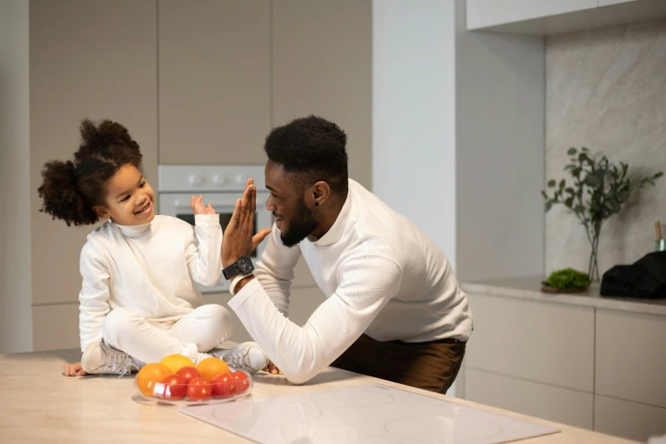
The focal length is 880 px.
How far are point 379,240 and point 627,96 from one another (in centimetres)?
215

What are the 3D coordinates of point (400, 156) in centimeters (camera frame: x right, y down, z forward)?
(31, -30, 400)

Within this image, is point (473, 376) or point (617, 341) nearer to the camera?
point (617, 341)

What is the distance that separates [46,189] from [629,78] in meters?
2.61

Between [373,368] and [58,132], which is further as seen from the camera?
[58,132]

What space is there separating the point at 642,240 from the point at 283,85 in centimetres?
167

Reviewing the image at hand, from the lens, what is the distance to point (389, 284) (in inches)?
77.8

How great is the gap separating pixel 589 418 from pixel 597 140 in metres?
1.25

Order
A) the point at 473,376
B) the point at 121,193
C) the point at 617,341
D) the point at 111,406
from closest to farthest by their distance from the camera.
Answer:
1. the point at 111,406
2. the point at 121,193
3. the point at 617,341
4. the point at 473,376

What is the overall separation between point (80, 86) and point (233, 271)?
1.67 meters

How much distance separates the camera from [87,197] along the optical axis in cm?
209

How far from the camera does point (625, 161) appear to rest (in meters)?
3.76

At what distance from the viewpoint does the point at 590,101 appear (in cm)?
390

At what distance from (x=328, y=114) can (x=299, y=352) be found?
7.32ft

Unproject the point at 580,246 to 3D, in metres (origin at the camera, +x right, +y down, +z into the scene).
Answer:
(1.12, 0.11, 3.97)

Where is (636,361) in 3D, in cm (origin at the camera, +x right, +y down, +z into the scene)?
(108, 50, 313)

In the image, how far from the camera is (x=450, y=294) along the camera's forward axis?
2.33 metres

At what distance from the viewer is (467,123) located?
12.4 ft

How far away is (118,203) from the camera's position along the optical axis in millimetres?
2054

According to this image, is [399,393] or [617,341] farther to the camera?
[617,341]

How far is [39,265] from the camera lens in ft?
10.6

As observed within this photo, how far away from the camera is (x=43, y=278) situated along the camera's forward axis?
3230 mm

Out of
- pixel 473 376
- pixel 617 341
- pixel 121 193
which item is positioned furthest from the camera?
pixel 473 376
